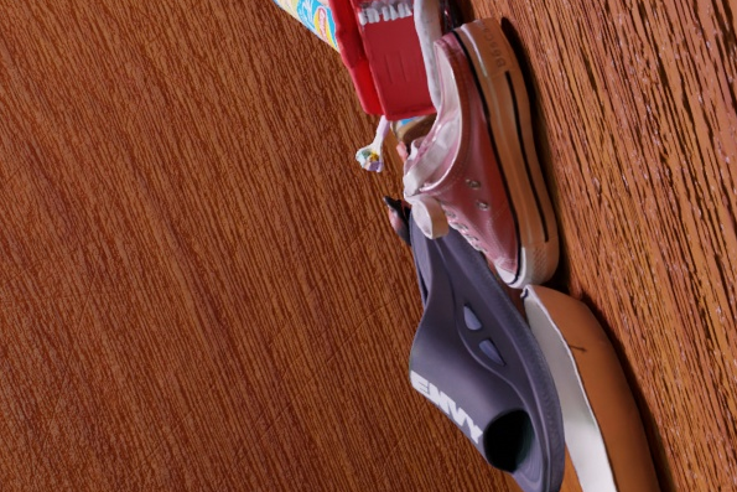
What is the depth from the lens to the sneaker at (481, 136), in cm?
73.7
